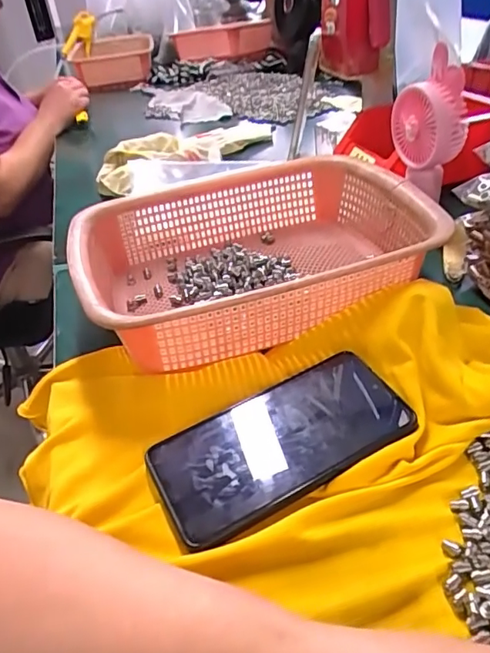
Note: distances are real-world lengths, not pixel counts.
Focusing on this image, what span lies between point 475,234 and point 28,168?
81.4 cm

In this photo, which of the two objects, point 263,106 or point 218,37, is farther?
point 218,37

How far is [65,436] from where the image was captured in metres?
0.364

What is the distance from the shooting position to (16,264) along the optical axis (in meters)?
1.051

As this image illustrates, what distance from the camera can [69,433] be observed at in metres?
0.365

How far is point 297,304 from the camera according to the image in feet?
1.268

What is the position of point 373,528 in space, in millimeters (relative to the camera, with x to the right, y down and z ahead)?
(71, 112, 292)

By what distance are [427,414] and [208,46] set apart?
4.038ft

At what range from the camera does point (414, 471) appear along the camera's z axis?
31.6 centimetres

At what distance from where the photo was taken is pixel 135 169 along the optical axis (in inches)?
27.34

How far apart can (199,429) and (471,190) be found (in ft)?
0.935

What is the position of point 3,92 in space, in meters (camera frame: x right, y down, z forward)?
(-0.453, -0.440, 0.986)

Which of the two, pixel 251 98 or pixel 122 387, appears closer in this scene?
pixel 122 387

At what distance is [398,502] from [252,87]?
102.2 centimetres

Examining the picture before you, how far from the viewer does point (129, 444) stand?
1.170 feet

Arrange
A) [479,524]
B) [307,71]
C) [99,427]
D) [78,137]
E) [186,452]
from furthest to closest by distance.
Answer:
1. [78,137]
2. [307,71]
3. [99,427]
4. [186,452]
5. [479,524]

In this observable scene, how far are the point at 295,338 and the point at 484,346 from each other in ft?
0.457

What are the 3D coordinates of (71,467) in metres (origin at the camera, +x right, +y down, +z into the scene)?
(-0.115, 0.093, 0.348)

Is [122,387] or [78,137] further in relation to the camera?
[78,137]

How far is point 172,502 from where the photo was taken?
0.308 m

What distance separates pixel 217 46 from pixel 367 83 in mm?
806

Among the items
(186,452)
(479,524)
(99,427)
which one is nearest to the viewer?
(479,524)

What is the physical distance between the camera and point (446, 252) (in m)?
0.503
